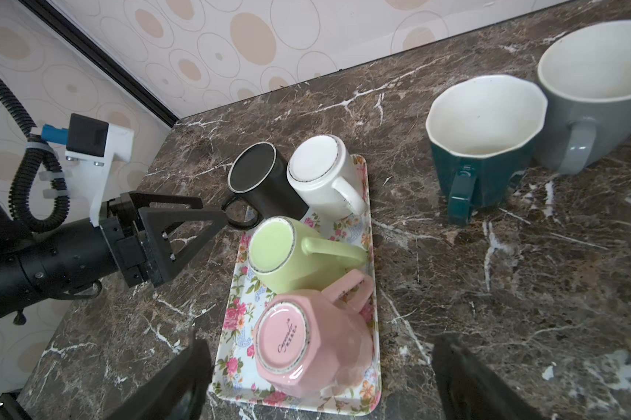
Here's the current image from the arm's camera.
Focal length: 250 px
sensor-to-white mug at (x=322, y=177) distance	0.285 m
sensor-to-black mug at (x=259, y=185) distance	0.305 m
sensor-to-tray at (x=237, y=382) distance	0.305 m
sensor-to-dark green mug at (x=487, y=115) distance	0.241 m
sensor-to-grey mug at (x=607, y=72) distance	0.218 m
